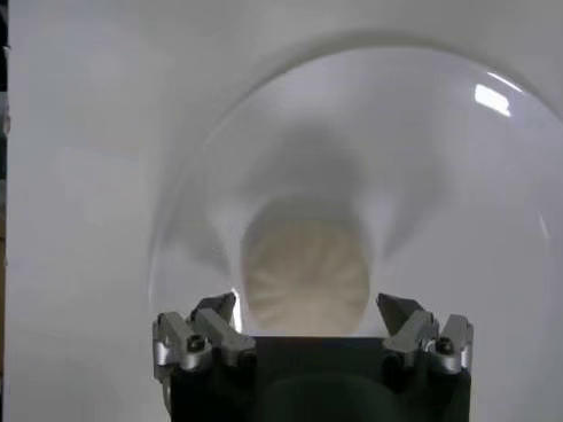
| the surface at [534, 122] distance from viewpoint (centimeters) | 25 |
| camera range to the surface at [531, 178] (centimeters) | 26 |
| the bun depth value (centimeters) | 26 |
